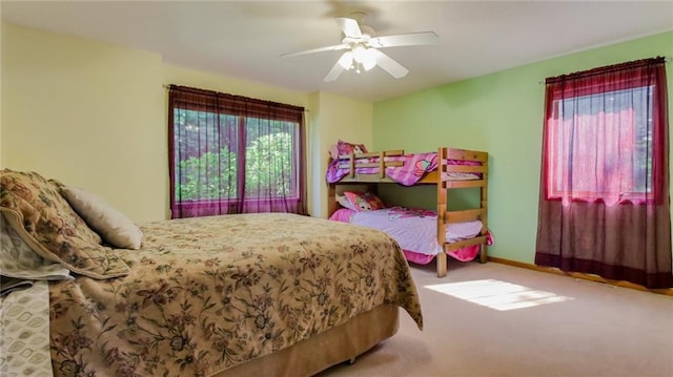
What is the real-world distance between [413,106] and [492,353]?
11.7ft

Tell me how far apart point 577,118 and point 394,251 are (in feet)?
8.35

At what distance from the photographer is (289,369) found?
4.83ft

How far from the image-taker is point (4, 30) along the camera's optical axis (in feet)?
8.40

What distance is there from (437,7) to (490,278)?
97.6 inches

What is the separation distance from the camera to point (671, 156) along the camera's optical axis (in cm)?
271

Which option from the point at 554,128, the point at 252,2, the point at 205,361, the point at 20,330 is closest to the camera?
the point at 20,330

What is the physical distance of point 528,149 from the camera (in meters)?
3.59

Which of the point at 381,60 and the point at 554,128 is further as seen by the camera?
the point at 554,128

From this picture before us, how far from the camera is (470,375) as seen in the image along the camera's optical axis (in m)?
1.65

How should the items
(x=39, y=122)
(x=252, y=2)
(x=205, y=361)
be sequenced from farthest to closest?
(x=39, y=122) > (x=252, y=2) > (x=205, y=361)

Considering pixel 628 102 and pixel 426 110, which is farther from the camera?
pixel 426 110

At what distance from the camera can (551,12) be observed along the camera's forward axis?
242cm

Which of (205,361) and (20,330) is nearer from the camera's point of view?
(20,330)

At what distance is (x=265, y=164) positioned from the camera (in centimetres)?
427

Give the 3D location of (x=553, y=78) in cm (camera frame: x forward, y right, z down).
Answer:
(332, 218, -111)

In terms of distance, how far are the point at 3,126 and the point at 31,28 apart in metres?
0.82

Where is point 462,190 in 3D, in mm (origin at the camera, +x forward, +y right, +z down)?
(4168, 1585, 27)

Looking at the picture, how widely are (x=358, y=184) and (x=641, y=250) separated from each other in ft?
11.0

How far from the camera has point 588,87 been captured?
3113 mm

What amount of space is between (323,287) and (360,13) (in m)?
1.92

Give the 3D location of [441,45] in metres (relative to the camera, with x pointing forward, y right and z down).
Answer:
(3.02, 0.96, -1.31)

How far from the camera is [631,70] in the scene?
2873 mm
